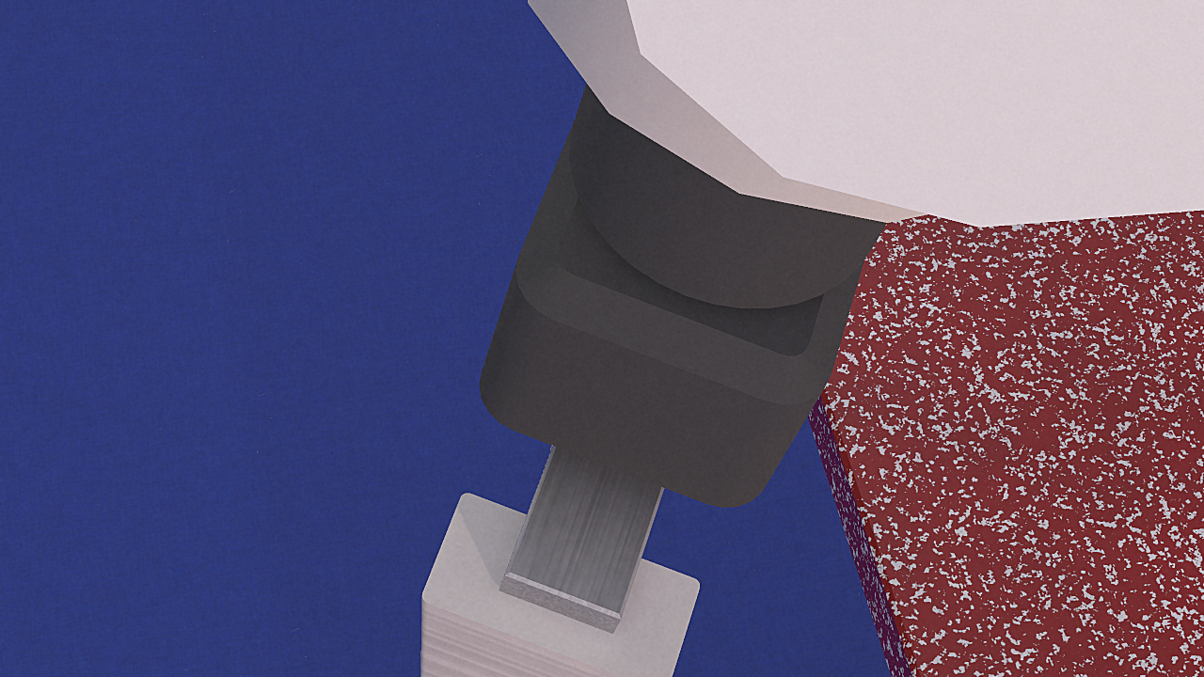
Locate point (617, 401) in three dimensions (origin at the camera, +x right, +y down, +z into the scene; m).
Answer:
(0.002, 0.008, 0.281)

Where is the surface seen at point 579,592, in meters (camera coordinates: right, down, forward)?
(-0.003, 0.035, 0.289)

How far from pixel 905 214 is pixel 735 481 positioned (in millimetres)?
73

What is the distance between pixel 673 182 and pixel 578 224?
25 mm

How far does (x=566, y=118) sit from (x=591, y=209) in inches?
61.87

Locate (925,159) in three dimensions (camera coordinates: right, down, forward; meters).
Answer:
(0.028, -0.016, 0.183)

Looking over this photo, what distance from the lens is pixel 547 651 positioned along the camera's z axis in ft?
0.955

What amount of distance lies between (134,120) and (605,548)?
159.1 cm

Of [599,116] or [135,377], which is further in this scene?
[135,377]

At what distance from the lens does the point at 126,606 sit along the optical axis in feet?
5.065

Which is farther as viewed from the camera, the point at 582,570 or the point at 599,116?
the point at 582,570

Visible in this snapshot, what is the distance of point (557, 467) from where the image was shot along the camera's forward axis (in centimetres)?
29.8

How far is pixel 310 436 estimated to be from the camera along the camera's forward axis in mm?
1633

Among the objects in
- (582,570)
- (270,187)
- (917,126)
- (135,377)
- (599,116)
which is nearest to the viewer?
(917,126)

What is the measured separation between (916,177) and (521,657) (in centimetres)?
13.2

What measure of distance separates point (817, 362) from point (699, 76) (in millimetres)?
106

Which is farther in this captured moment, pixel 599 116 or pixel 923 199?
pixel 599 116

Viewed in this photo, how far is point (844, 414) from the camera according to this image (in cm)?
76.8

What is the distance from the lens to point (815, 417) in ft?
2.585

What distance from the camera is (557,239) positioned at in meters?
0.272

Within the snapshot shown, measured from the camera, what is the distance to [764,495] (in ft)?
5.289

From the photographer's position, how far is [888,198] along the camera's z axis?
0.187 metres

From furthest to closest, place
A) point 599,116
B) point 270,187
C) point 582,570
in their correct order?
1. point 270,187
2. point 582,570
3. point 599,116
